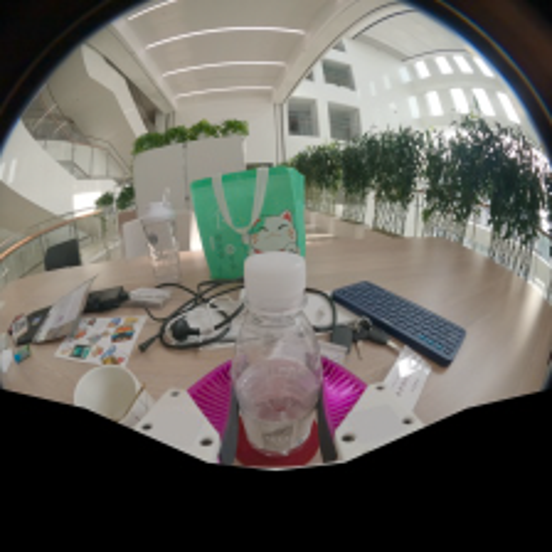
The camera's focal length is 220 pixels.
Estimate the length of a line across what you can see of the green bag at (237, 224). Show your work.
Real size ≈ 23.0 cm
Opposite edges: (201, 232), (300, 212)
Apparent size = √((300 - 201)² + (232 - 212)²) = 101 px
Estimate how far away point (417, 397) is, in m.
0.173
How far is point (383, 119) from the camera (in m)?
4.606
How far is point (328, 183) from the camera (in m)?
3.696
